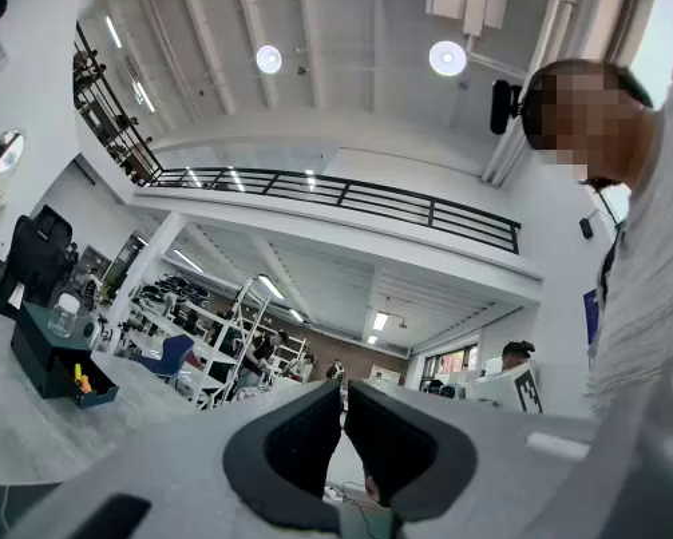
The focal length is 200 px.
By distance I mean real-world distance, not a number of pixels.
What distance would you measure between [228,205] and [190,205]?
0.858 m

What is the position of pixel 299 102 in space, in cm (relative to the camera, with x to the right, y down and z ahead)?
(-99.2, -437.7, 443.3)

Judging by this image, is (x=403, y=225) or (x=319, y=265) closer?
(x=403, y=225)

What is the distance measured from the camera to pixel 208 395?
75.54 inches

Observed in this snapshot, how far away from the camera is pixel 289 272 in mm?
4287

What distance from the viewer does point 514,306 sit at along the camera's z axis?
2.161 m

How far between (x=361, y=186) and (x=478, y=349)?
3.248 m

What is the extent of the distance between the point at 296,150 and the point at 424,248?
17.281ft

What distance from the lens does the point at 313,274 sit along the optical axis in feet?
13.092

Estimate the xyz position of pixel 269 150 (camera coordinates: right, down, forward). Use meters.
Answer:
(-2.124, -3.795, 5.806)

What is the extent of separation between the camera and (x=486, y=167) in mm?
3163

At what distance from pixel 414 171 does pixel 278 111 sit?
4012mm

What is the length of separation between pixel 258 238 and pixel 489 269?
3.257 meters

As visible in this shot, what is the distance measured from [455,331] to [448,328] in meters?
0.235

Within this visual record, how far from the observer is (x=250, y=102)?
4716mm

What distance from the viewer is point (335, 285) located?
4.064 meters

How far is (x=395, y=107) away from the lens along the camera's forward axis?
3.713 m

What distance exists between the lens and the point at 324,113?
423.5 cm

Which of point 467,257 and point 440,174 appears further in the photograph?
point 440,174

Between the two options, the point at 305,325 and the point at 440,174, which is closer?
the point at 440,174

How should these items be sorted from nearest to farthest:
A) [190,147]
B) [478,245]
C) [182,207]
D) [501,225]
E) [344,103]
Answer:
[478,245]
[501,225]
[182,207]
[344,103]
[190,147]

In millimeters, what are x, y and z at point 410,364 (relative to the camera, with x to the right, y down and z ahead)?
(2098, 2707, 5204)

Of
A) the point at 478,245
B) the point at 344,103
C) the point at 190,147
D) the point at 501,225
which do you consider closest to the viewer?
the point at 478,245
